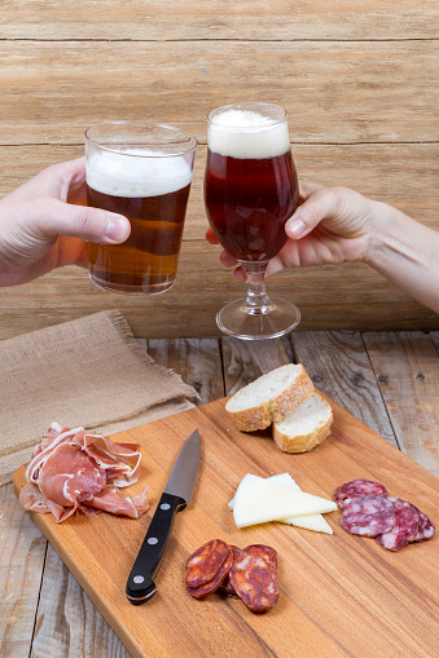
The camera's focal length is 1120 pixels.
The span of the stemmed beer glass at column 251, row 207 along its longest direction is 183 mm.
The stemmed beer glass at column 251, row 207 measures 68 mm across.
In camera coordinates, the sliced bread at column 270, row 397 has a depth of 932 mm.
